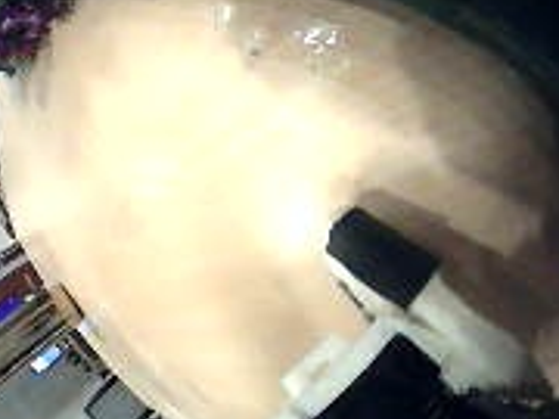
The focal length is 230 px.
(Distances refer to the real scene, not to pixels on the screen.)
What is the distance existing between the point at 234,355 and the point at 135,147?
0.139 meters

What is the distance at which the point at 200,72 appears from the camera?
0.074 m

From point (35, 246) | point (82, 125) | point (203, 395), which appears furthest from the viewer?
point (35, 246)

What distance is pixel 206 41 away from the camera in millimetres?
69

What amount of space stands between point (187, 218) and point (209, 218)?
1.3 centimetres

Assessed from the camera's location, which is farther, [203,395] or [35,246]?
[35,246]

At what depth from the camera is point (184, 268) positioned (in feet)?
0.391

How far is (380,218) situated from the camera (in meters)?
0.071

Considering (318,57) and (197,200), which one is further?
(197,200)

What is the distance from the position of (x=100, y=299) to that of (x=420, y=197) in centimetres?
32.1

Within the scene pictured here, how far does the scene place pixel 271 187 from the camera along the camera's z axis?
0.082 m

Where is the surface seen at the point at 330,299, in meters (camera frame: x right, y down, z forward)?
(0.021, 0.034, 0.089)

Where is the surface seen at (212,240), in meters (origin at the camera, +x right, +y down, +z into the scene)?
(-0.030, 0.014, 0.102)

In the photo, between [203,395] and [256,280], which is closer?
[256,280]

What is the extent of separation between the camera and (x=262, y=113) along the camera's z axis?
73mm

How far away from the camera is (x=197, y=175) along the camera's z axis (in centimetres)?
9.2

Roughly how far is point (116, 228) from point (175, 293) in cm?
6.2

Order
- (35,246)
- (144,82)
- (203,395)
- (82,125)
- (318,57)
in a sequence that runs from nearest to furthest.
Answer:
(318,57)
(144,82)
(82,125)
(203,395)
(35,246)

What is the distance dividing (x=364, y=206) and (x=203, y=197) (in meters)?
0.062

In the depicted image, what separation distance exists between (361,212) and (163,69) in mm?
87

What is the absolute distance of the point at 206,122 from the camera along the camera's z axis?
0.266ft

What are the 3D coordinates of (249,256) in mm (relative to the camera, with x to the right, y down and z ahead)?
(-12, 19, 97)

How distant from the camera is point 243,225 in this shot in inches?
3.64
